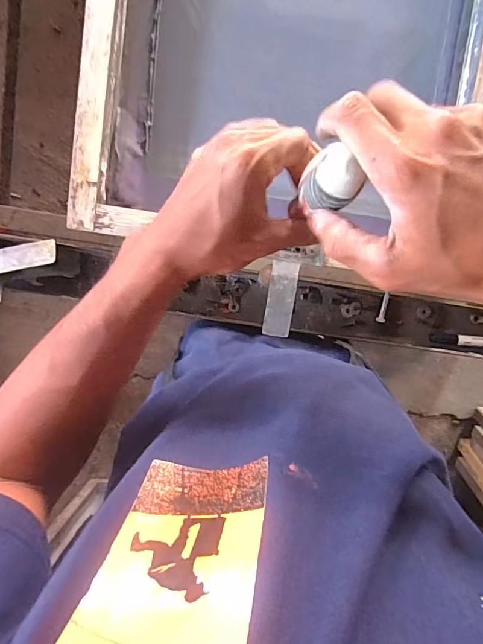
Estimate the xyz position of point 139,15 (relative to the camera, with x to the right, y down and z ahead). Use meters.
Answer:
(-0.113, -0.344, 0.467)

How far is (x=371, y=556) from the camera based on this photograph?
19.7 cm

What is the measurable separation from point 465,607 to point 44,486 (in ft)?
0.89

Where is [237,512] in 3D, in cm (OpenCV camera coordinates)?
(-0.1, 10.6, 22.8)

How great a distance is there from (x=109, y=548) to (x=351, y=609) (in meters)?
0.12

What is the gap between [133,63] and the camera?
47.3cm

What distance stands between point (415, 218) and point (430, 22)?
0.43 meters

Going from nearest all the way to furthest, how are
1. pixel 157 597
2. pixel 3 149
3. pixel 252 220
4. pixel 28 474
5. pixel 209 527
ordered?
pixel 157 597 < pixel 209 527 < pixel 252 220 < pixel 28 474 < pixel 3 149

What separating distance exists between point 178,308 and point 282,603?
1.266 feet

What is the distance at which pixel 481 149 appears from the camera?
0.607 feet

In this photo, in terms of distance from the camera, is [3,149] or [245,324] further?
[3,149]

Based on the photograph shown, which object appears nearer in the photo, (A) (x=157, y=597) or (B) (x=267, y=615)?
(B) (x=267, y=615)

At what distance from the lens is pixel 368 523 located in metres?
0.22

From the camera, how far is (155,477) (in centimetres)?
26.0

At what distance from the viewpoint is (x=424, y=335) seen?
537mm

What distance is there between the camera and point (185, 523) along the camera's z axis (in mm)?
228

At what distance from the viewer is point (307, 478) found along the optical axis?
245 mm

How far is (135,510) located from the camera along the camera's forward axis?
23.8 centimetres

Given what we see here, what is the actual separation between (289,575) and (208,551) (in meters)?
0.04

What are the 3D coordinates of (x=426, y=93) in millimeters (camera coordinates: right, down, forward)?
(224, -275, 481)

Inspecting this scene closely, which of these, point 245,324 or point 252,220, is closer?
point 252,220

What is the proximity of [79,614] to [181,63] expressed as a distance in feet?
1.70

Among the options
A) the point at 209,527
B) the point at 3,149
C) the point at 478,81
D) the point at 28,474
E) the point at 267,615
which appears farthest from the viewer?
the point at 3,149
